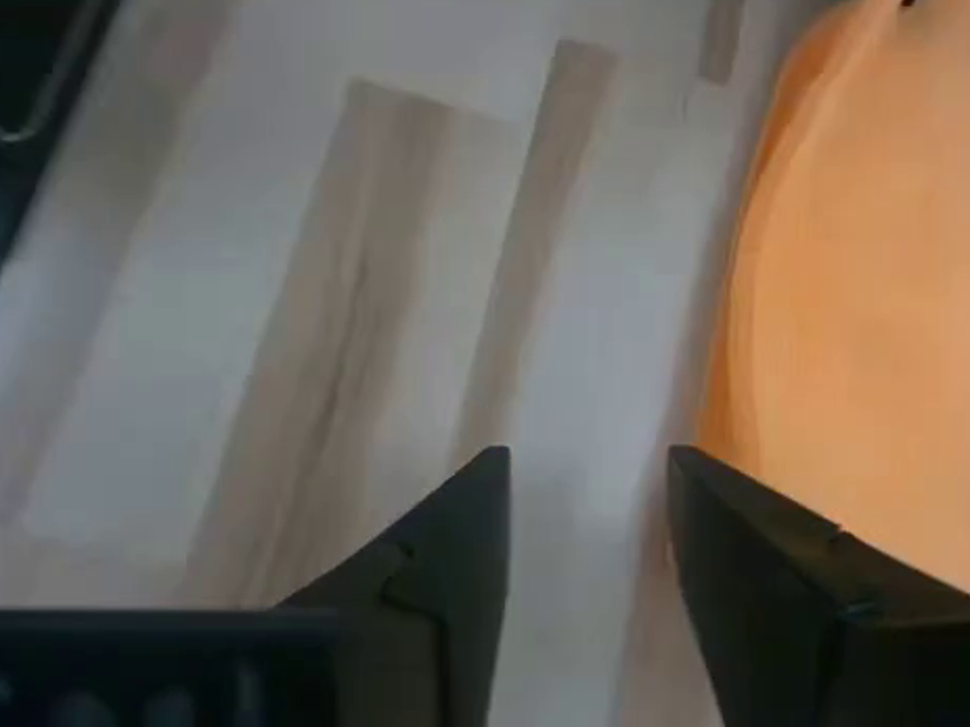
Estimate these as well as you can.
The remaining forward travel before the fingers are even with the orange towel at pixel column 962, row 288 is 5.8 cm.
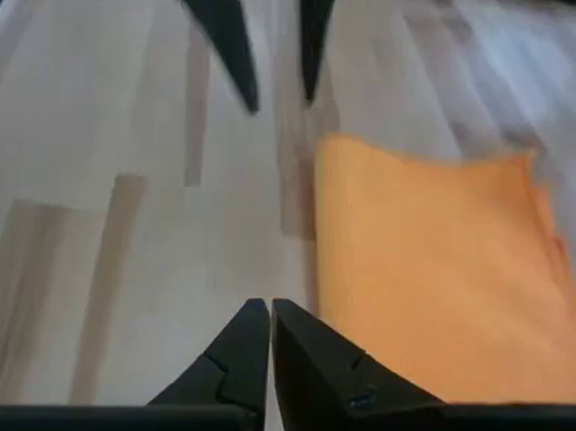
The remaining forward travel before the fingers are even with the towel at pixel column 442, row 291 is 10.7 cm.
